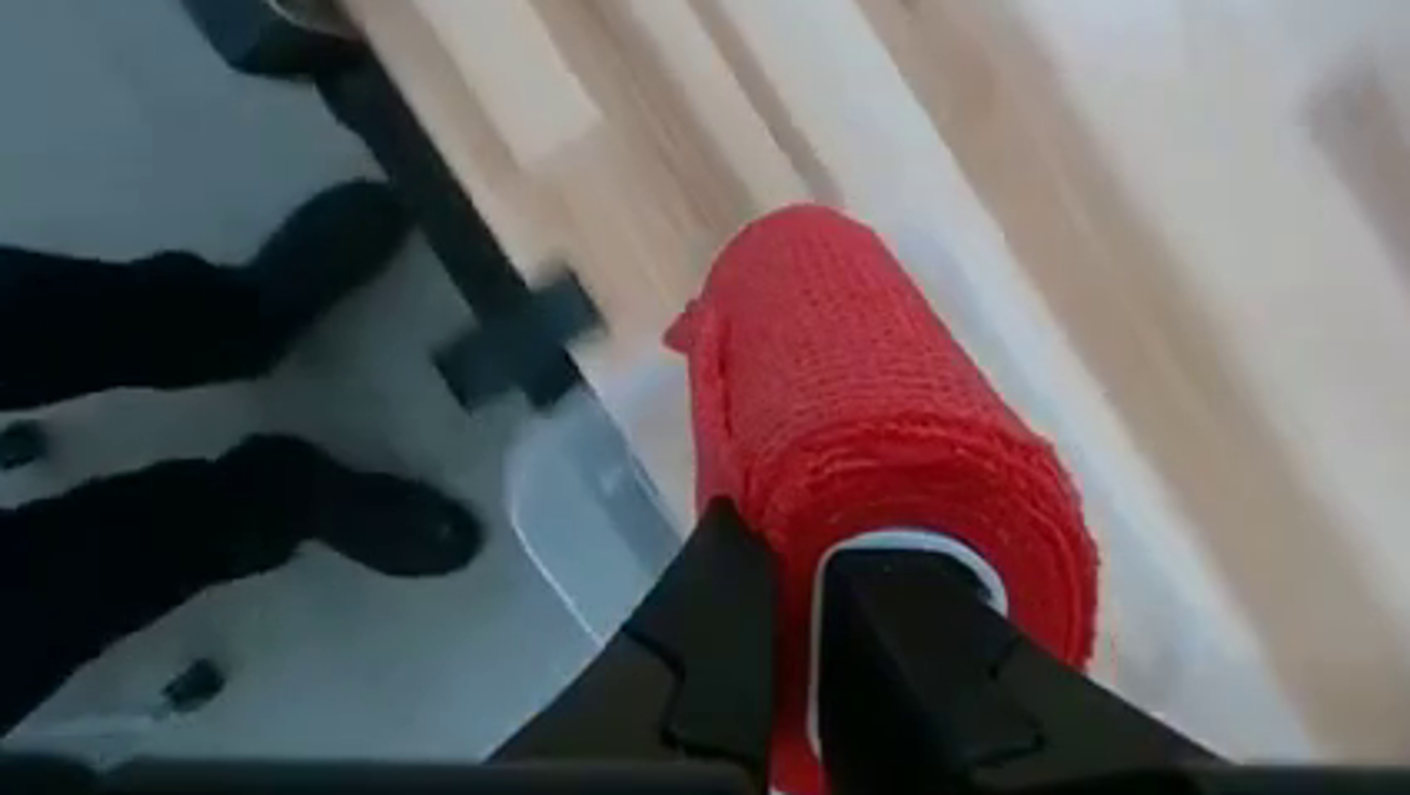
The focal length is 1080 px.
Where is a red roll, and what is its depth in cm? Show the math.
Location: (859, 437)
Opposite edges: (753, 523), (1049, 444)
Span in pixels = √((1049 − 753)² + (523 − 444)²) = 306 px
Real span ≈ 2.7 cm
Depth = focal length × real span / span in pixels = 1080 × 2.7 / 306 = 9.5 cm
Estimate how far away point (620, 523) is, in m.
0.367
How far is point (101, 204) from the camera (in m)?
1.277
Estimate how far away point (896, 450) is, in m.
0.092
